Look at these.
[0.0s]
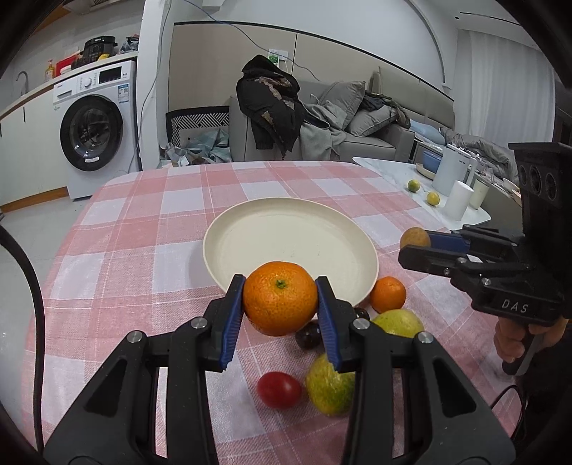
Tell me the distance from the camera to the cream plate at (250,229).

I'd estimate 28.0 cm.

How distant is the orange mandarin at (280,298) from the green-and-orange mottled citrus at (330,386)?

About 7.6 cm, straight-line.

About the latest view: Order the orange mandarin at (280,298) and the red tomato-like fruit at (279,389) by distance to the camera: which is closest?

That's the orange mandarin.

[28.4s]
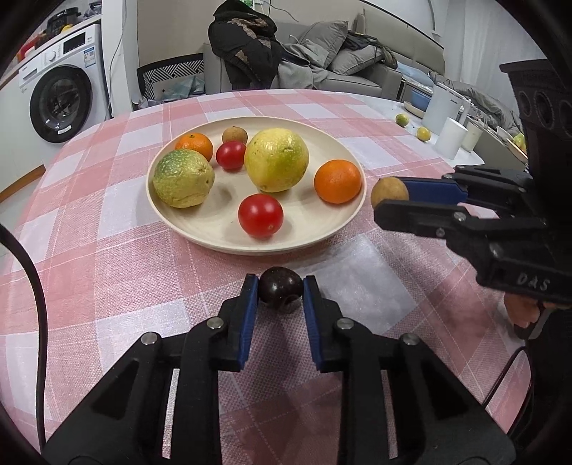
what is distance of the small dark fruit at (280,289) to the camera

11.5 cm or so.

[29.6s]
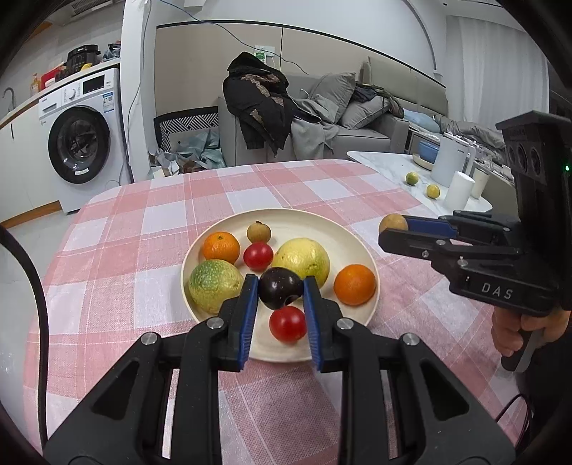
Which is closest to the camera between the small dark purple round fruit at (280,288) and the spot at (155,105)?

Closer: the small dark purple round fruit at (280,288)

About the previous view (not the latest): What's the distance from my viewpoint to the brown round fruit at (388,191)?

I'd estimate 11.8 cm.

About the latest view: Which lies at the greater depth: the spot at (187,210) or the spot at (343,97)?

It's the spot at (343,97).

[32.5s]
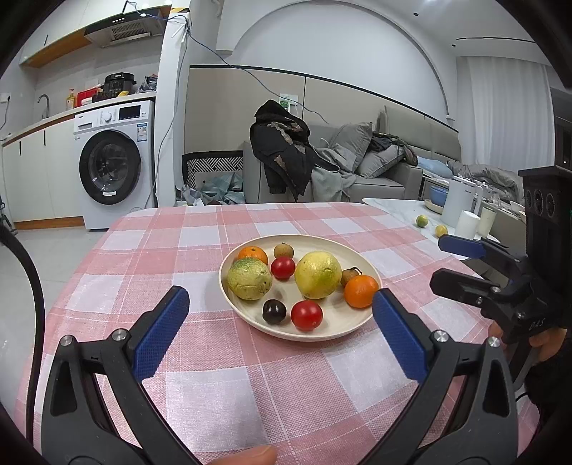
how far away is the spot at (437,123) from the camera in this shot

Approximately 221.7 cm.

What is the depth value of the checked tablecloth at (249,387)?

Close to 14.3 cm.

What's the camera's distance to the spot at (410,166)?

Maybe 147.1 cm.

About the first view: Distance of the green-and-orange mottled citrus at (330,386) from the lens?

Roughly 10.8 cm.

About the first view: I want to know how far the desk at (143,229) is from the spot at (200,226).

roughly 8.5 cm

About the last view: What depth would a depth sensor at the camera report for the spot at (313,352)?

Estimated at 18.1 cm.

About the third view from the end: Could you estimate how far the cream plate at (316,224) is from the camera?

It's 17.4 cm away.

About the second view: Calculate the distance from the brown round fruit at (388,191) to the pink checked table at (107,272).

~20.2 cm

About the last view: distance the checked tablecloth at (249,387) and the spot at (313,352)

Roughly 6.9 cm in a straight line.

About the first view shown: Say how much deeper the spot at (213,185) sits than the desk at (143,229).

The gap is 12.8 cm.

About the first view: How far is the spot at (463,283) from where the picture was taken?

10.2 cm.

